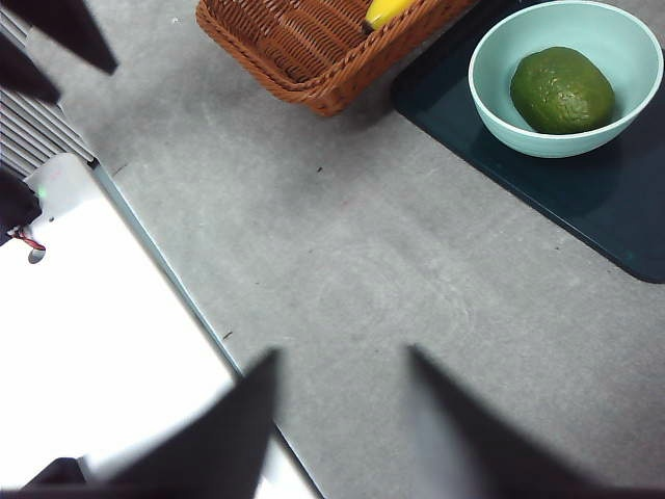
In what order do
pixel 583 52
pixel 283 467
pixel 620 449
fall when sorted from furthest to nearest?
pixel 583 52 > pixel 283 467 > pixel 620 449

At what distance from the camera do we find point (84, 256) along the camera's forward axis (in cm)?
43.7

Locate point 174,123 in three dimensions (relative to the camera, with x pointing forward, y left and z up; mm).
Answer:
(480, 170, 128)

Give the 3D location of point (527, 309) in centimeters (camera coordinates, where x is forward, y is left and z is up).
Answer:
(31.2, -12.4, -4.1)

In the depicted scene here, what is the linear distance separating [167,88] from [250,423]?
1.621 feet

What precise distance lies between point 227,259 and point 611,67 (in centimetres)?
32.5

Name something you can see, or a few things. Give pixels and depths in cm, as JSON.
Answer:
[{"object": "teal bowl", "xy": [565, 78], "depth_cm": 31.5}, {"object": "counter", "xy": [363, 259], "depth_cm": 35.9}]

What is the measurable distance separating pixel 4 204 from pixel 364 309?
14.17 inches

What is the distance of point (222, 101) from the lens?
0.474 metres

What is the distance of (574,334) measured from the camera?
0.298 meters

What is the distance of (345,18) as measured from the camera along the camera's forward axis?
1.521ft

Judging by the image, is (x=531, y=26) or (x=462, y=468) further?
(x=531, y=26)

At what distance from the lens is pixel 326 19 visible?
18.52 inches

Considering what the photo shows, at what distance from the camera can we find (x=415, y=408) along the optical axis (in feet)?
0.331

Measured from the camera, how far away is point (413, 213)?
0.364 m

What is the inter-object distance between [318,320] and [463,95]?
22.3cm

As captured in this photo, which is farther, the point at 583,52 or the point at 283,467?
the point at 583,52

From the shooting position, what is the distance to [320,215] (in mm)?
386
